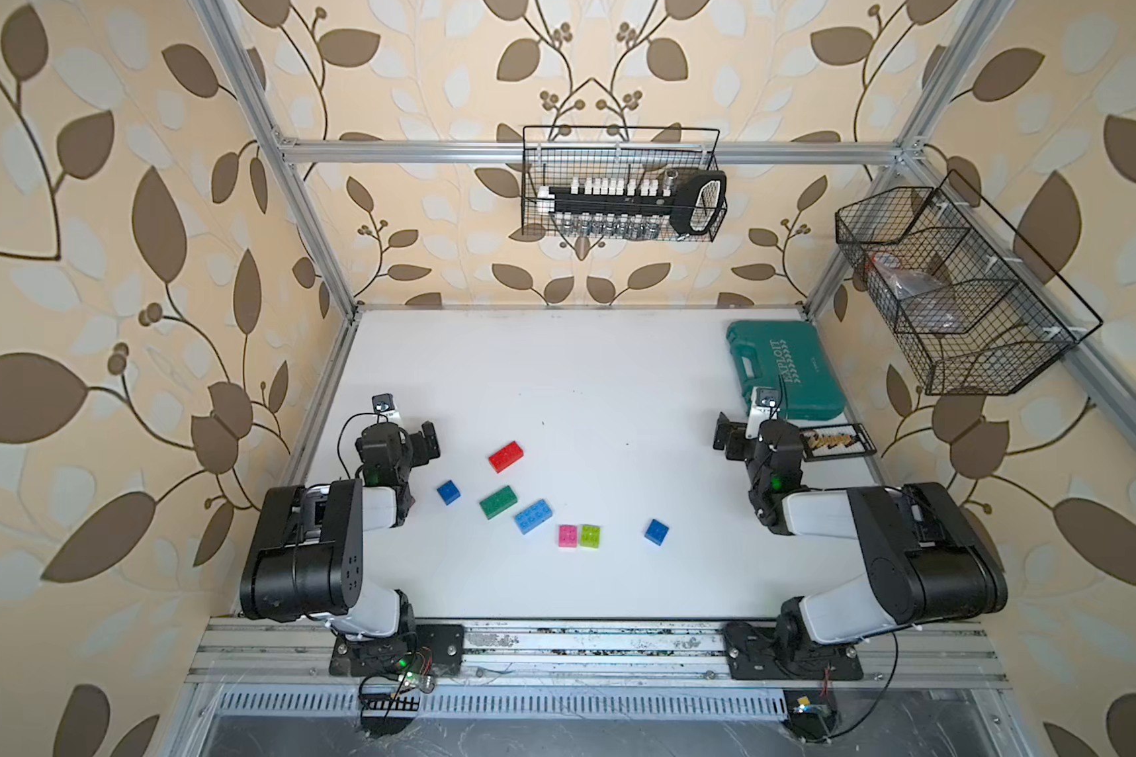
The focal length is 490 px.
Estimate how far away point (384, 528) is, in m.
0.666
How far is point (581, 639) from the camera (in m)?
0.770
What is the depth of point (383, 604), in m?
0.640
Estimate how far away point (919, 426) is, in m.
0.921
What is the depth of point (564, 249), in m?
1.132
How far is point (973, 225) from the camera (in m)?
0.759
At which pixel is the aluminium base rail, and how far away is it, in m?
(505, 656), 0.762 m
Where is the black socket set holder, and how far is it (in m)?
(689, 202), 0.849 m
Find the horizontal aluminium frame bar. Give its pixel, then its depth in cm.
(280, 153), 93.4 cm
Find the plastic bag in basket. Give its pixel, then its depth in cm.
(926, 302), 71.3 cm
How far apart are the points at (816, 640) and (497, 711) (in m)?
0.455
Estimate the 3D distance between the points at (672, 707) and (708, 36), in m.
1.044
